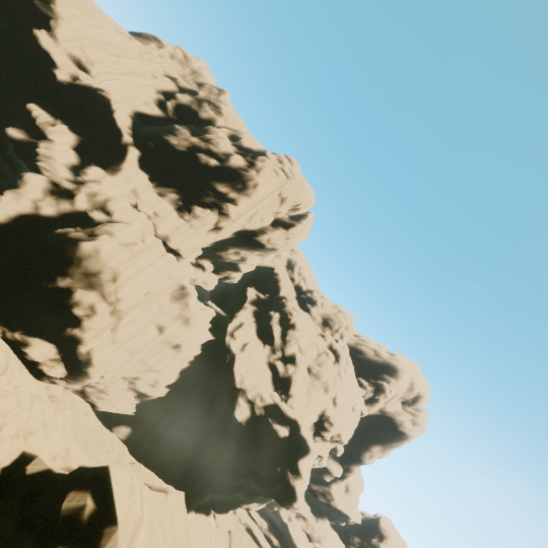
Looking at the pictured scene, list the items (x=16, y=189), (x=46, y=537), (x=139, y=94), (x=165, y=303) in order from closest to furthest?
(x=46, y=537) → (x=16, y=189) → (x=165, y=303) → (x=139, y=94)

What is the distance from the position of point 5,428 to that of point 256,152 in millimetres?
38094

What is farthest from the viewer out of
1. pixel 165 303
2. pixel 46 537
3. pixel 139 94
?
pixel 139 94

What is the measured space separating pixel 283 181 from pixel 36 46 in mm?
27420

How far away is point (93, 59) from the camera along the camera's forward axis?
116 ft

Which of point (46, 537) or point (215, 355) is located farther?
point (215, 355)

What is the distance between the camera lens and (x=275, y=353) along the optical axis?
45049 millimetres

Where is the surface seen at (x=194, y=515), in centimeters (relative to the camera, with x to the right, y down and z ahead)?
(-1127, 3415, 4407)

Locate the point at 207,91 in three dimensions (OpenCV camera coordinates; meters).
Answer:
(-9.65, -26.37, 49.09)

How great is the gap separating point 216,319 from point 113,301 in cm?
1901

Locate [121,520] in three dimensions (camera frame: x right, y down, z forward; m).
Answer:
(-1.92, 3.11, 3.93)

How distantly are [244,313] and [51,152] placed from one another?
28.8 metres

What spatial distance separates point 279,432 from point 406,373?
43193 mm

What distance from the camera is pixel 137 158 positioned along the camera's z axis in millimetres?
32868

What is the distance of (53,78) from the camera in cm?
3348

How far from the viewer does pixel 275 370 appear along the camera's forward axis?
42.9 m

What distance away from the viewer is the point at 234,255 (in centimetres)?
4687

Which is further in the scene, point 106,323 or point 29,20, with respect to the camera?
point 29,20

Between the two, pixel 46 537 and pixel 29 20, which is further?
pixel 29 20

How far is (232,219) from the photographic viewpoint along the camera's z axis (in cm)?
3686

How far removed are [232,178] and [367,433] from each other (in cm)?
6359

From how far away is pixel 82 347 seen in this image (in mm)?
26889

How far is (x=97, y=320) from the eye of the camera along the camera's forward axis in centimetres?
2711
